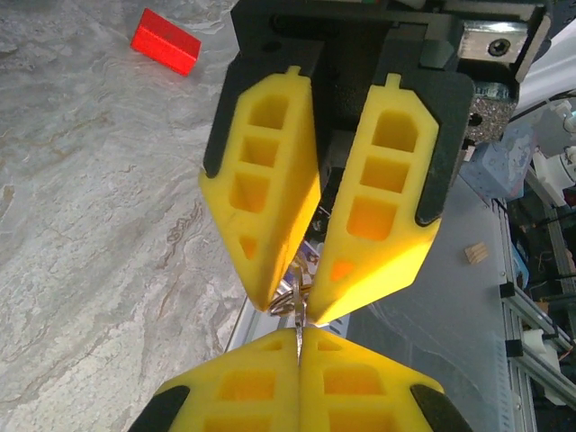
What distance is the spot at (323, 123) from the camera at? ~12.5 cm
The spot at (113, 238) — depth? ~27.6 cm
Of the spot at (369, 268) and the spot at (341, 59), which sits deeper in the scene? The spot at (341, 59)
The spot at (257, 216) — depth? ~9.4 cm
Kindly provide the distance between the spot at (369, 268) and the spot at (323, 123). ~6.1 cm
Looking at this photo, what's the depth of the spot at (535, 75)? ~32.7 cm
Estimate depth: the spot at (23, 198). ~24.7 cm
